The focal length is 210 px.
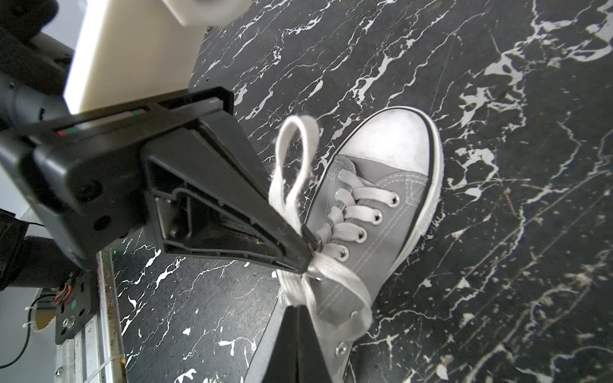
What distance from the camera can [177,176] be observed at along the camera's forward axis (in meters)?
0.093

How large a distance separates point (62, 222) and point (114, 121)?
39 millimetres

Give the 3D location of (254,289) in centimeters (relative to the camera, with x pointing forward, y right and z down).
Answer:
(20.7, -4.1, 8.5)

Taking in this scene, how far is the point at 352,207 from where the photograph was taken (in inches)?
5.65

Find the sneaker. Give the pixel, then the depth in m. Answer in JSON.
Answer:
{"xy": [372, 255], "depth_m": 0.133}

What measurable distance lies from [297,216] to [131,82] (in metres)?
0.087

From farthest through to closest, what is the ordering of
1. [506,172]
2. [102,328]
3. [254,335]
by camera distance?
[102,328], [254,335], [506,172]

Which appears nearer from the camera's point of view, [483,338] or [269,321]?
[483,338]

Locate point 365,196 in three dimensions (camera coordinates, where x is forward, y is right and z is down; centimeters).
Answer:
(14.7, 4.6, 0.2)

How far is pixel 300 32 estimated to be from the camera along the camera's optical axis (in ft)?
1.065

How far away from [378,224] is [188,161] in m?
0.113

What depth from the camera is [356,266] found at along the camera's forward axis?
0.131m

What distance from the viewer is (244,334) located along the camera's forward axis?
194 mm

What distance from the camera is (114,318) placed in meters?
0.268

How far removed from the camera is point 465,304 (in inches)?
5.63

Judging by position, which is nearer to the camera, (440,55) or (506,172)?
(506,172)

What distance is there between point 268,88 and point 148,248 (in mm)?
263

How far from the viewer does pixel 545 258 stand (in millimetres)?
136
